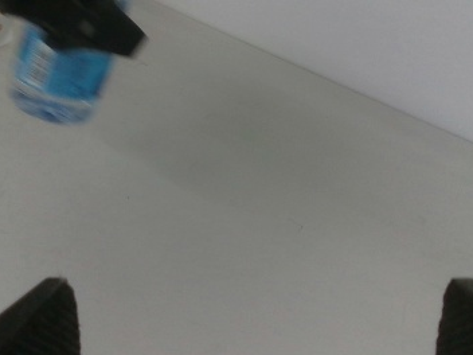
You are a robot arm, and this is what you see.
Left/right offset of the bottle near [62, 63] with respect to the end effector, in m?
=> 0.115 m left
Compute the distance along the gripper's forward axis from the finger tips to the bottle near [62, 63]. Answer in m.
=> Around 0.284 m
